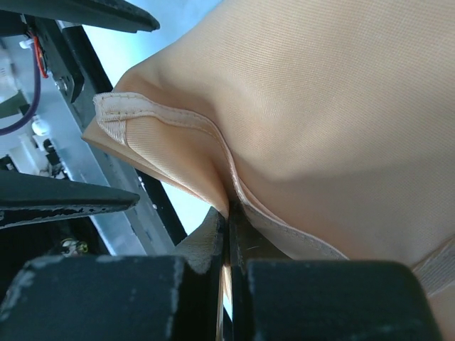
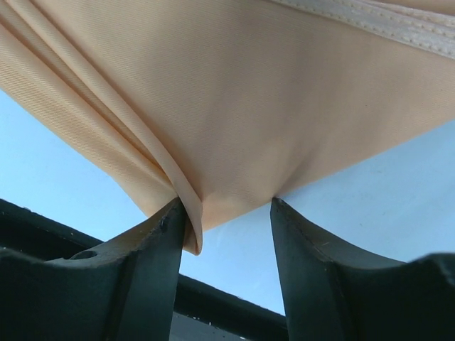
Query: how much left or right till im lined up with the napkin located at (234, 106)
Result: Right 3 millimetres
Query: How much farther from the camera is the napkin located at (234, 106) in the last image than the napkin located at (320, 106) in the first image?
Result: 42 millimetres
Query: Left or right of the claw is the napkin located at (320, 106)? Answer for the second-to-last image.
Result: Right
